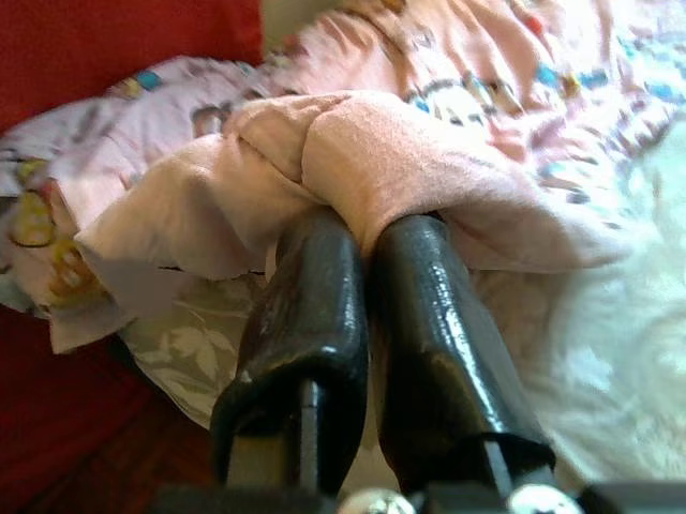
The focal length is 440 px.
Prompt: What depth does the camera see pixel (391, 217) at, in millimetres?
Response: 69mm

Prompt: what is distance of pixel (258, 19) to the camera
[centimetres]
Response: 83.1cm

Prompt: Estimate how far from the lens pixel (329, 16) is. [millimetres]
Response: 905mm

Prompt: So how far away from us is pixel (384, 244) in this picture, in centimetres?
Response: 6.5cm

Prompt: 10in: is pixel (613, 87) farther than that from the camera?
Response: yes

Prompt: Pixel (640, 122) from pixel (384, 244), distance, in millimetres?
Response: 720mm

